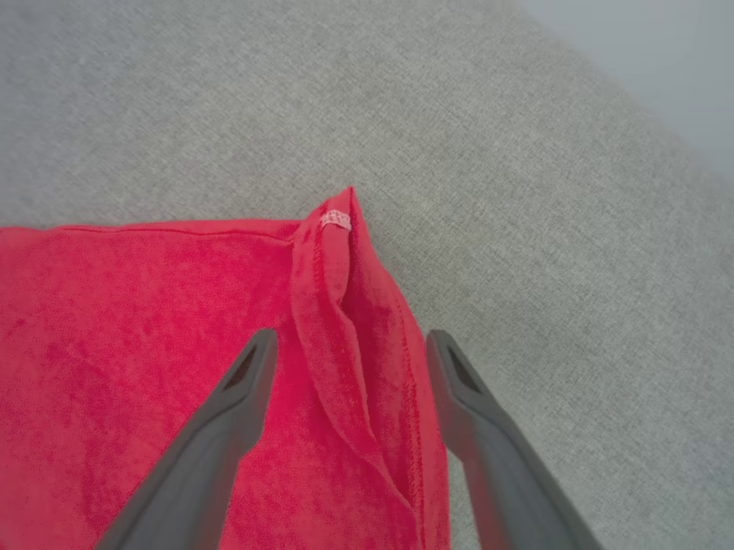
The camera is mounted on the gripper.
| the surface at (335,260) depth from viewpoint | 0.155 m. |
| the surface at (436,125) depth (from camera) | 0.197 m. |
| straight-line distance the surface at (335,260) to the surface at (625,380) | 0.150 m. |
| extra camera distance the surface at (646,266) compared to the surface at (177,247) | 0.035 m. |
| camera range to the surface at (72,188) | 0.164 m. |
| the surface at (625,380) distance from lens | 0.185 m. |
